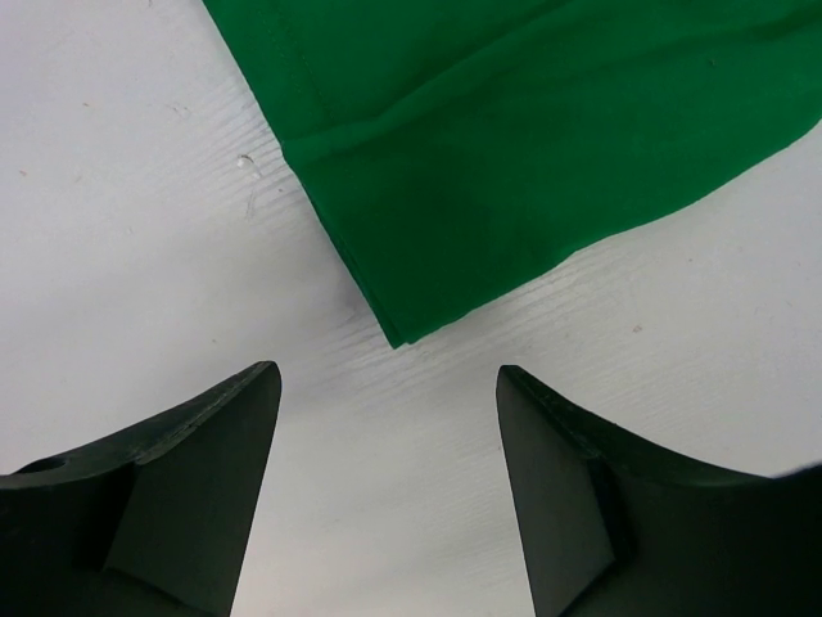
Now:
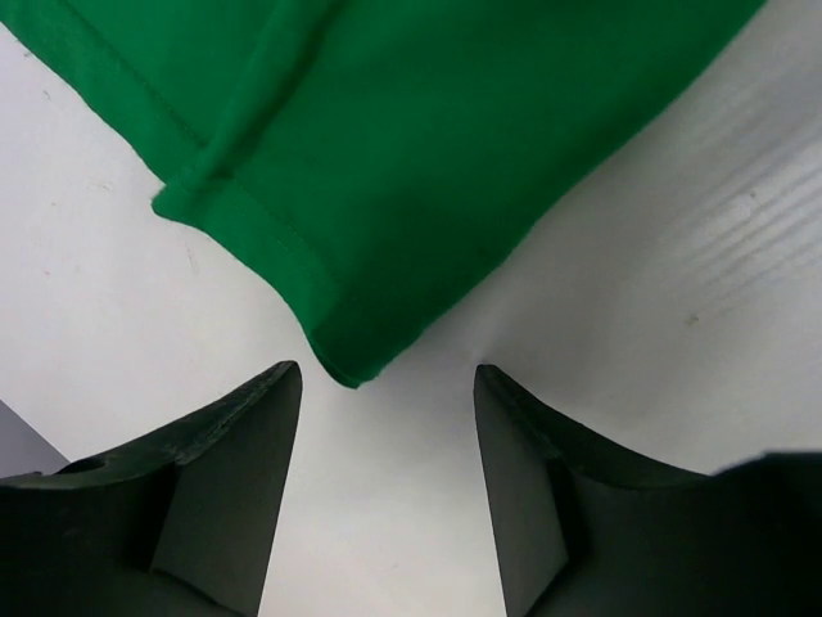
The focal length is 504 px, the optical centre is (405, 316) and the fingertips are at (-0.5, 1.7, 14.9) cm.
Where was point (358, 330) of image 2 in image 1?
[414, 301]
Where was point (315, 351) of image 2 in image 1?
[372, 308]
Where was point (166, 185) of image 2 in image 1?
[286, 142]
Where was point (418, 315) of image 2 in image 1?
[471, 295]
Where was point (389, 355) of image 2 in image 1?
[434, 326]
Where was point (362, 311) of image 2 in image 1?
[423, 287]
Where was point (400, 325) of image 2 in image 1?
[453, 303]
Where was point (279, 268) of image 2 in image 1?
[361, 235]
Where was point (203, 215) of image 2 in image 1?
[314, 173]
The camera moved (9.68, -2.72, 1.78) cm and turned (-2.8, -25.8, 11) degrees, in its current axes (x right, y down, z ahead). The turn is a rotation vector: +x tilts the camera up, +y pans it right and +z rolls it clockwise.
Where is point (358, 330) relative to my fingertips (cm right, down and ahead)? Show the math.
Same point in image 1: (414, 301)
Lens distortion: small
Without the rotation = (414, 301) rotated by (2.8, 25.8, -11) degrees = (652, 247)
Parallax in x = 652 − 358 = 294 px
Pixels from centre = 652 − 405 = 247 px
Depth = (focal length × move right − pixels from centre × move ahead) ÷ parallax = (504 × 9.68 − 247 × 1.78) ÷ 294 = (4878.72 − 439.66) ÷ 294 = 4439.06 ÷ 294 = 15.1 cm
Right of the camera = (x − centre x) × depth ÷ focal length = (358 − 405) × 15.1 ÷ 504 = -1.4 cm
Down from the camera = (y − centre y) × depth ÷ focal length = (330 − 316) × 15.1 ÷ 504 = 0.4 cm
Offset = (right, down, depth) − fingertips = (-1.4, 0.4, 15.1) − (-0.5, 1.7, 14.9) = (-0.9, -1.3, 0.2) cm
Would the fingertips close on that exact spot? maybe
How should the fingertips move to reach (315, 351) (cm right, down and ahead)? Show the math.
Same point in image 1: (372, 308)
Lens distortion: small
Without the rotation = (372, 308) rotated by (2.8, 25.8, -11) degrees = (604, 265)
Parallax in x = 604 − 315 = 289 px
Pixels from centre = 604 − 405 = 199 px
Depth = (focal length × move right − pixels from centre × move ahead) ÷ parallax = (504 × 9.68 − 199 × 1.78) ÷ 289 = (4878.72 − 354.22) ÷ 289 = 4524.5 ÷ 289 = 15.7 cm
Right of the camera = (x − centre x) × depth ÷ focal length = (315 − 405) × 15.7 ÷ 504 = -2.8 cm
Down from the camera = (y − centre y) × depth ÷ focal length = (351 − 316) × 15.7 ÷ 504 = 1.1 cm
Offset = (right, down, depth) − fingertips = (-2.8, 1.1, 15.7) − (-0.5, 1.7, 14.9) = (-2.3, -0.6, 0.8) cm
Would the fingertips close on that exact spot? maybe
